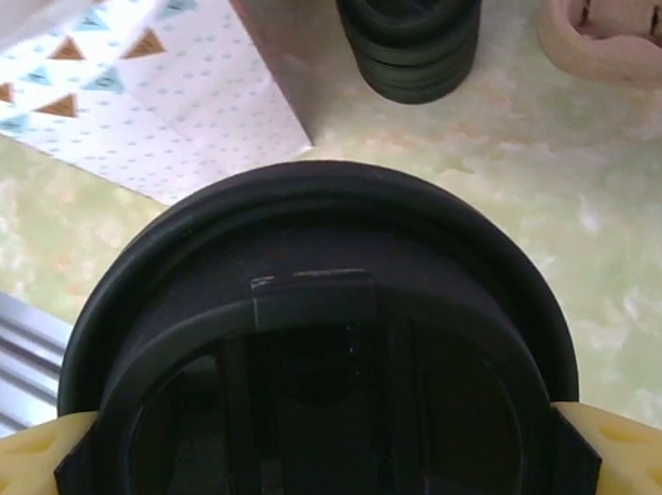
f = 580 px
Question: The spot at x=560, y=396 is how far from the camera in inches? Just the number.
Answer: 3.9

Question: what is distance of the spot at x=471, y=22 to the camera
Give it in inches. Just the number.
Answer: 13.3

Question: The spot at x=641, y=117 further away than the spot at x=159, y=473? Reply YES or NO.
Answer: YES

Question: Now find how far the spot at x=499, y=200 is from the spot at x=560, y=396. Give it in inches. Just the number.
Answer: 13.0

